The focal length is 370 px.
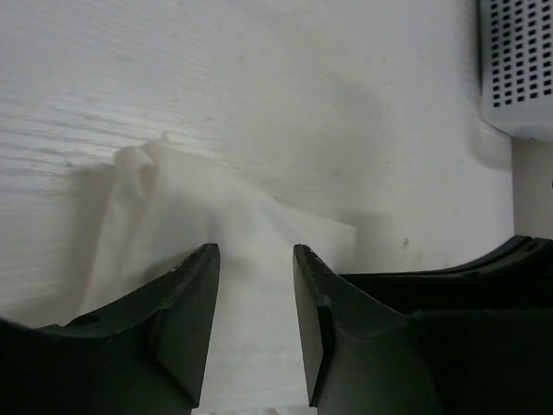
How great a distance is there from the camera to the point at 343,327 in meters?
0.06

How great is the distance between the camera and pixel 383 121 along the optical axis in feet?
1.02

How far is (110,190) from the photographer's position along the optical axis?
0.15 metres

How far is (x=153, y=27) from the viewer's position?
16.6cm

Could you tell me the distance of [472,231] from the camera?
1.503ft

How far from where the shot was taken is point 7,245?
0.12 meters

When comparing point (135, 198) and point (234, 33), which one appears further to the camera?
point (234, 33)

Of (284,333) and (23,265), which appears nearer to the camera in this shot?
(23,265)

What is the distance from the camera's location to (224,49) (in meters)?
0.19

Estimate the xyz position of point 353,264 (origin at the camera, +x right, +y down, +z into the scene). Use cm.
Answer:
(5.6, 4.2, 27.0)

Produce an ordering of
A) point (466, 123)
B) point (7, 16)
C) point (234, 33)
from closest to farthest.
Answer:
point (7, 16) < point (234, 33) < point (466, 123)

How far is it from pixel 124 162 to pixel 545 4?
496mm

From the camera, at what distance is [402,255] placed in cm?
32.8

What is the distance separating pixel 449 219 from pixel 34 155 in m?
0.39

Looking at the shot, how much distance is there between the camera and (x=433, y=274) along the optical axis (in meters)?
0.22

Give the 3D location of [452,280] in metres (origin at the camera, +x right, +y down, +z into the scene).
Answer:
(0.098, 0.041, 0.204)

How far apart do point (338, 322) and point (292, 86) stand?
0.19 metres

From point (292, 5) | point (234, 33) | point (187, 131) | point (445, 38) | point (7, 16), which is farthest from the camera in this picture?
point (445, 38)

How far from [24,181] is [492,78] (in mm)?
520

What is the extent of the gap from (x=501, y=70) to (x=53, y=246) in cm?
51.9

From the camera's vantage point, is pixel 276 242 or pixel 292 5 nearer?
pixel 276 242

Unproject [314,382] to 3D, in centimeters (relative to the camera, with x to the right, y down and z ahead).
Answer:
(0.9, 4.2, 8.7)

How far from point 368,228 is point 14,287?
0.23 meters
